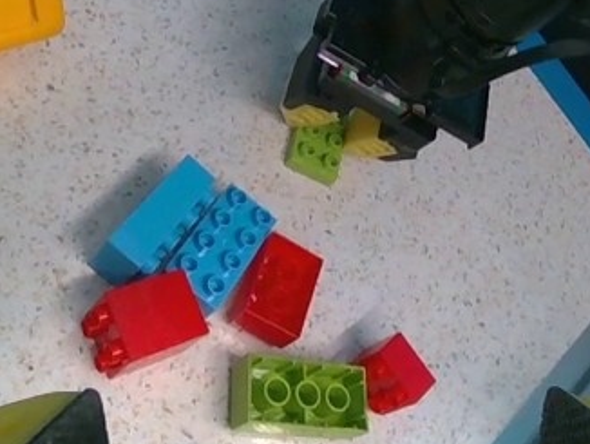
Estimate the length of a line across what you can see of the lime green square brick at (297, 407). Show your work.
Physical size ≈ 3.4 cm
Edges: (296, 436), (301, 362)
Size in pixels = √((301 − 296)² + (436 − 362)²) = 74 px
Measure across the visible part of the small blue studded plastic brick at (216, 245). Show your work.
Physical size ≈ 3.1 cm
Edges: (195, 229), (245, 269)
Size in pixels = √((245 − 195)² + (269 − 229)²) = 64 px
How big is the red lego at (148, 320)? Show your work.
Physical size ≈ 4.7 cm
Edges: (93, 340), (197, 303)
Size in pixels = √((197 − 93)² + (340 − 303)²) = 110 px
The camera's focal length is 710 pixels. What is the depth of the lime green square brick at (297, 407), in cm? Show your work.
Depth = focal length × physical size ÷ size in pixels = 710 × 3.4 ÷ 74 = 32.6 cm
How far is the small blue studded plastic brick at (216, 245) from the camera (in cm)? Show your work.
Depth = focal length × physical size ÷ size in pixels = 710 × 3.1 ÷ 64 = 34.4 cm
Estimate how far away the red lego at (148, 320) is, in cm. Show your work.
Depth = focal length × physical size ÷ size in pixels = 710 × 4.7 ÷ 110 = 30.3 cm
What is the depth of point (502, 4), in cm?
29.0
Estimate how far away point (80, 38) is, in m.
0.384
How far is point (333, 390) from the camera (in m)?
0.342
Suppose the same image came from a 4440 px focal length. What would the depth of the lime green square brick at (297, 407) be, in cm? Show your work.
Depth = focal length × physical size ÷ size in pixels = 4440 × 3.4 ÷ 74 = 204.0 cm
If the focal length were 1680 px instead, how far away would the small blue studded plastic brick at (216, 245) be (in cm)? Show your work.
Depth = focal length × physical size ÷ size in pixels = 1680 × 3.1 ÷ 64 = 81.4 cm
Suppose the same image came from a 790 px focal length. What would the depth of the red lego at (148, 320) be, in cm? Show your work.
Depth = focal length × physical size ÷ size in pixels = 790 × 4.7 ÷ 110 = 33.8 cm
